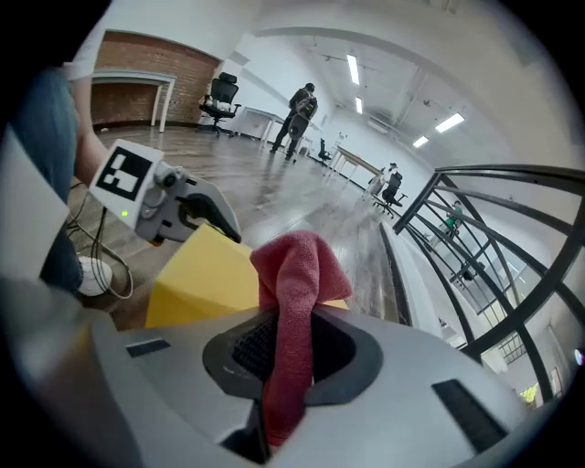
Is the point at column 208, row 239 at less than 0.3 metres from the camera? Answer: yep
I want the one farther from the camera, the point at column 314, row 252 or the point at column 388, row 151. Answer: point at column 388, row 151
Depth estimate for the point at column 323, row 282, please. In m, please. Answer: 0.102
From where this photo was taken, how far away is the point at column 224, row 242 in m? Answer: 0.162
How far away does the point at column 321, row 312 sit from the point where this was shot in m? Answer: 0.080
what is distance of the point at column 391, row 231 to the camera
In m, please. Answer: 1.373
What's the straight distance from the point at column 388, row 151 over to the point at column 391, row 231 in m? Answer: 4.556
